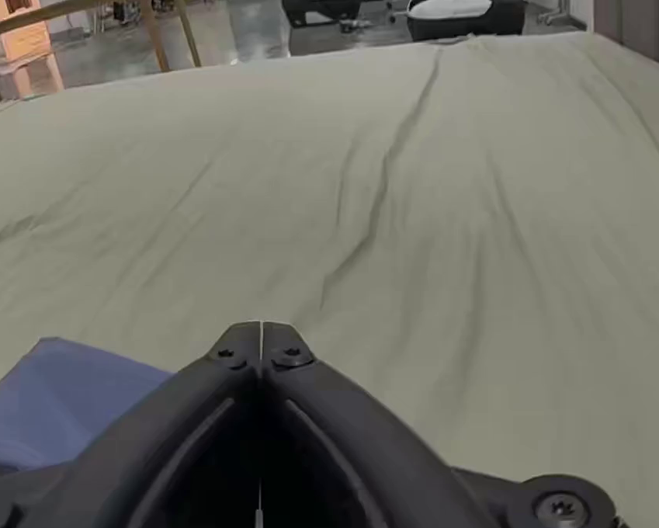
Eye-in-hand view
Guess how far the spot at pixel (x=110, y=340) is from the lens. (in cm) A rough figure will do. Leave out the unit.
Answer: 36
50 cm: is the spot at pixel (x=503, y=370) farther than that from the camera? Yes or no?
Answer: no
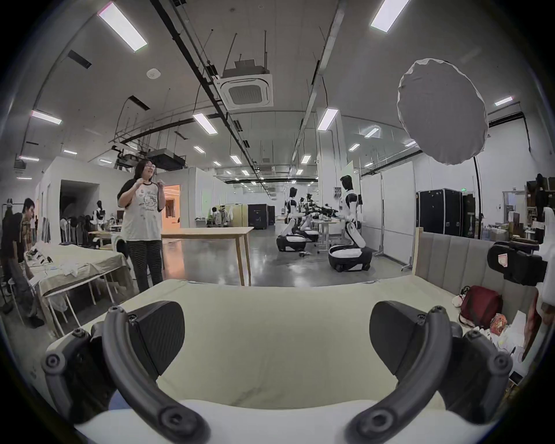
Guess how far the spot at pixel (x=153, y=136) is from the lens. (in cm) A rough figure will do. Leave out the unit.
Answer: 544
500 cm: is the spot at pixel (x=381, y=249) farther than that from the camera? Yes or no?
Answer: no
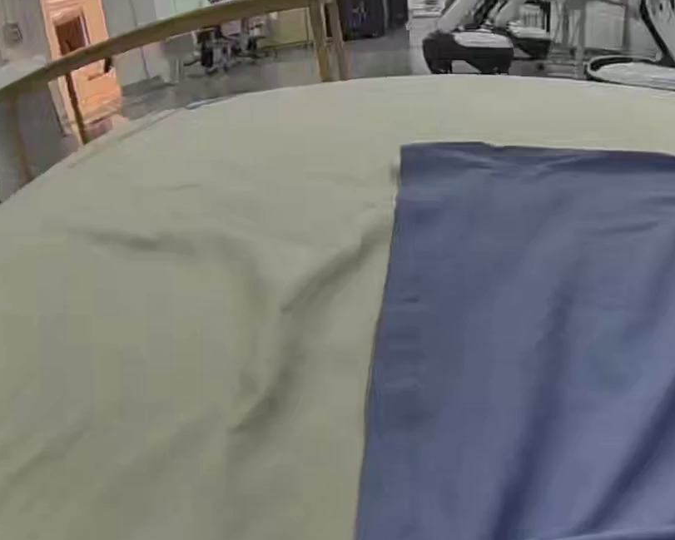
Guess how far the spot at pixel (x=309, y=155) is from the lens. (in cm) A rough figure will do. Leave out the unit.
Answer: 57
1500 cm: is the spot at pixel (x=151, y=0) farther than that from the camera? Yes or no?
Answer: no
